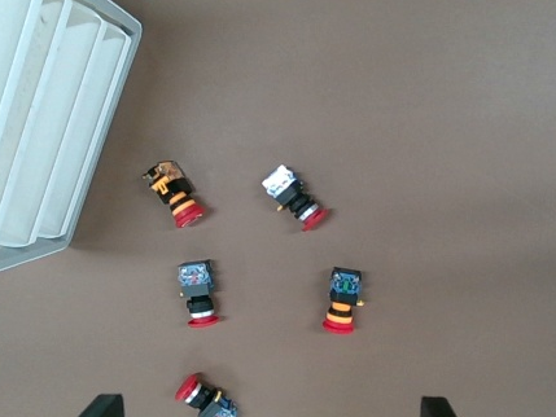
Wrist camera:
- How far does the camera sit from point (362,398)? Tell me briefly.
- Close to 63 centimeters.
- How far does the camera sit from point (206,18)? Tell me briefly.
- Close to 60 centimeters.
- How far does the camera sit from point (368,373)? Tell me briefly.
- Close to 62 centimeters.
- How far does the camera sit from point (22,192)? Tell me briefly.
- Close to 51 centimeters.
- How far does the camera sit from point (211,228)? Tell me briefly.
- Close to 62 centimeters.
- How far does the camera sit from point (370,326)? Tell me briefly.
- Close to 62 centimeters.
